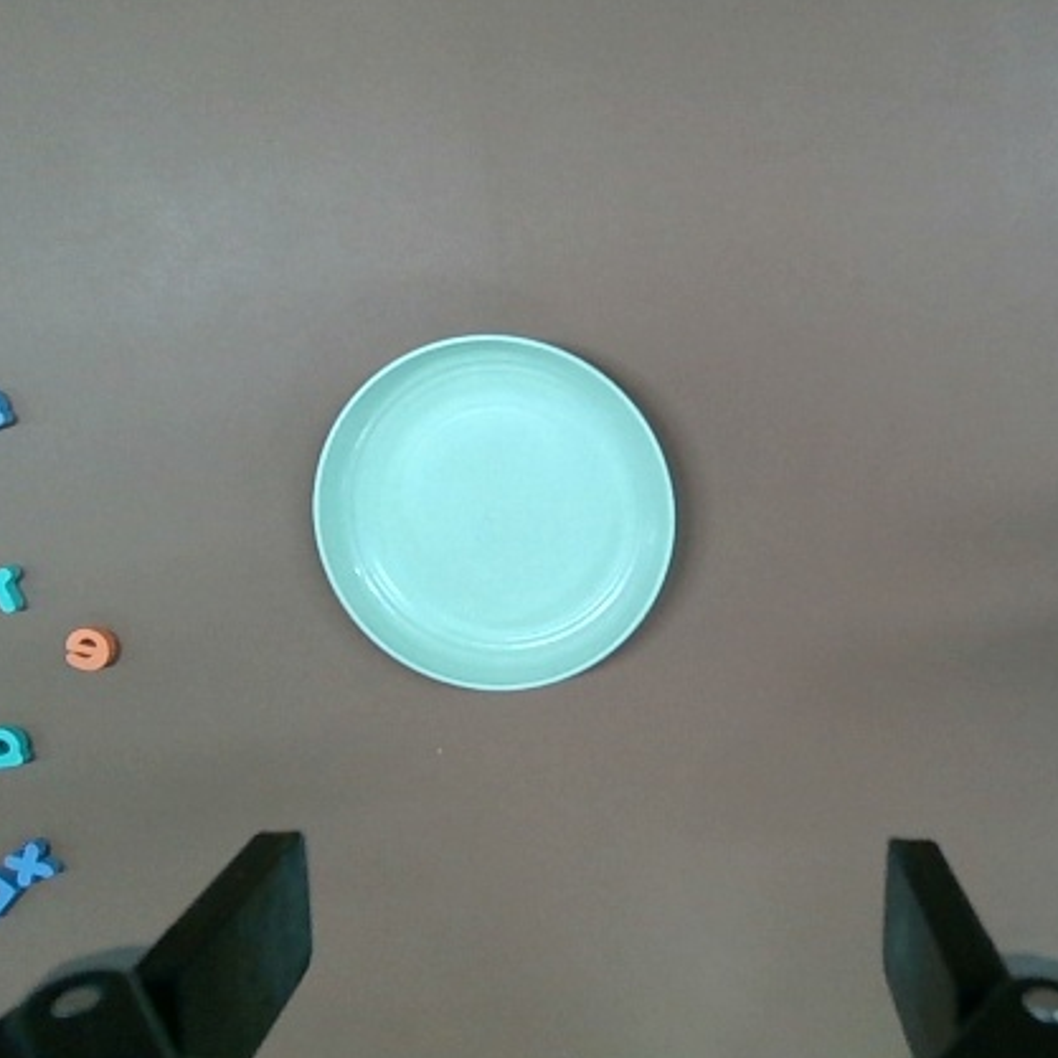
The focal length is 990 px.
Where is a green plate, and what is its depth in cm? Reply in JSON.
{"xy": [493, 480], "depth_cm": 55.7}
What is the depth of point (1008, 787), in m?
0.591
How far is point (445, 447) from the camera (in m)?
0.553
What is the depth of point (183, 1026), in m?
0.114
